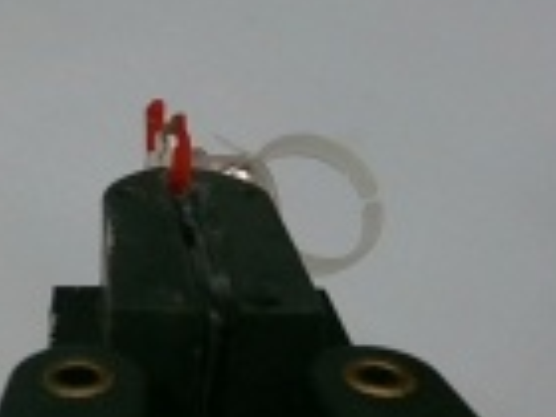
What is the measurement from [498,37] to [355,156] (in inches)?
3.01

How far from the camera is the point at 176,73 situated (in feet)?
0.926

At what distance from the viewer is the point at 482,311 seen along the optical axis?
23.0 centimetres

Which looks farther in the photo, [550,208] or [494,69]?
[494,69]

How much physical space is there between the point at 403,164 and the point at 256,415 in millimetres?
192

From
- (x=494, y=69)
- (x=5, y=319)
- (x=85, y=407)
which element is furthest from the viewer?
(x=494, y=69)

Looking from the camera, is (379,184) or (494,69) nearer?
(379,184)

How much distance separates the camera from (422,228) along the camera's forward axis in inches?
9.70

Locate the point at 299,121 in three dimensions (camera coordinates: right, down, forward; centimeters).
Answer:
(0.6, -2.7, 27.1)

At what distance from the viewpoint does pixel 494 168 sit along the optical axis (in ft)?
0.862

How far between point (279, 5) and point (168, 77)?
0.054 m

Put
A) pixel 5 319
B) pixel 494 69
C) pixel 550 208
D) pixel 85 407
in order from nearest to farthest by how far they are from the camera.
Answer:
pixel 85 407 → pixel 5 319 → pixel 550 208 → pixel 494 69

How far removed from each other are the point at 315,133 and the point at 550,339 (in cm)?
8.7

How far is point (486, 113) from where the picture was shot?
0.279m

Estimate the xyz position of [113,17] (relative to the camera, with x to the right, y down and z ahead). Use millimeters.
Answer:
(-58, -68, 300)

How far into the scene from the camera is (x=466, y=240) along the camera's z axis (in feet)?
0.803

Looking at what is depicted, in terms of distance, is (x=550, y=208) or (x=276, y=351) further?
(x=550, y=208)

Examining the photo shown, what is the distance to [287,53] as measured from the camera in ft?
0.956

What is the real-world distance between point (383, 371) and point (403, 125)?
8.00 inches

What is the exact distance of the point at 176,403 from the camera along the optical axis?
0.077 m

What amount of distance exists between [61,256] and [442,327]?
9.9cm

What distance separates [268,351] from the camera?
75 millimetres

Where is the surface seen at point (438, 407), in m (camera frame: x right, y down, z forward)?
(0.012, 0.015, 0.071)
